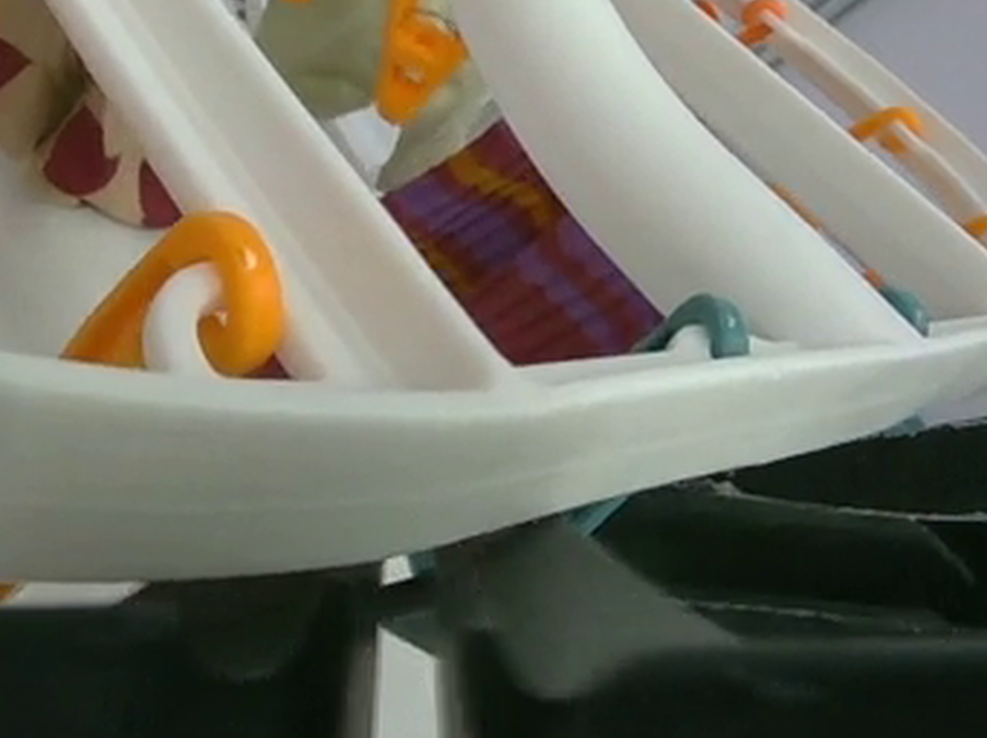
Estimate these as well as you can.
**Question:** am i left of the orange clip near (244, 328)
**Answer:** No

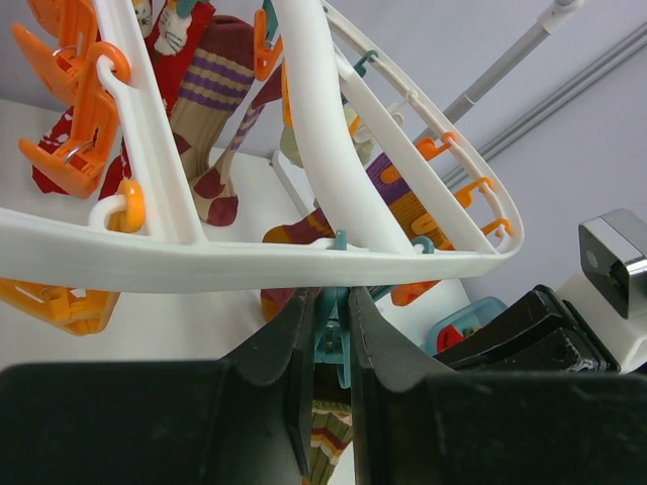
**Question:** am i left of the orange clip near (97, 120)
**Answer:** No

